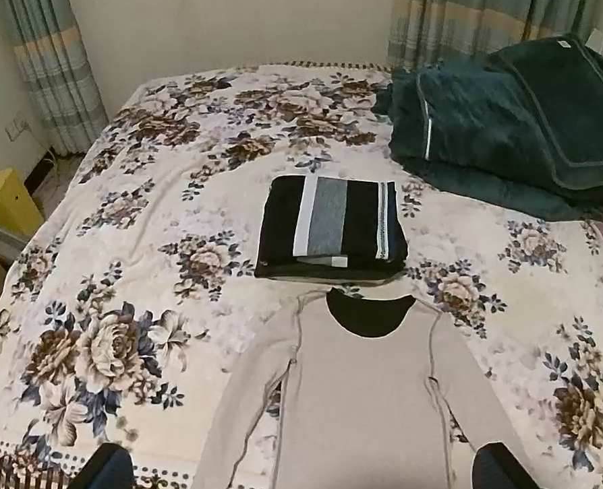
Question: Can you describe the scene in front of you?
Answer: I'm looking at a bed with a cream cover patterned with brown and blue flowers. A light-coloured long-sleeved top is spread out near me, with a folded striped item just beyond it and a dark green blanket piled at the far right. Patterned curtains hang at the back of the room.

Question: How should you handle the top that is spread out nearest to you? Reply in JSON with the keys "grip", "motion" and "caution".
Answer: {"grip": "pinch a single layer of fabric gently at a sleeve or edge", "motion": "fold the sleeves inward slowly, then fold the body over", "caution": "avoid pinching the bed cover underneath"}

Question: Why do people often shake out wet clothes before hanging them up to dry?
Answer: Shaking them out helps remove wrinkles and lets them dry more evenly.

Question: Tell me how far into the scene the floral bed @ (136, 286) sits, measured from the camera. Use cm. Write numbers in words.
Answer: Seventy-six centimetres

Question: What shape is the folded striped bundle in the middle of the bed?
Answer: Roughly rectangular

